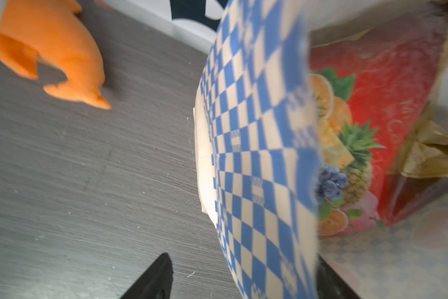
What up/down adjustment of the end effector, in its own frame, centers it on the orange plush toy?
up 11.2 centimeters
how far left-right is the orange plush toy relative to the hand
left 22.2 centimeters
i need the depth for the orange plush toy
19.7 centimeters
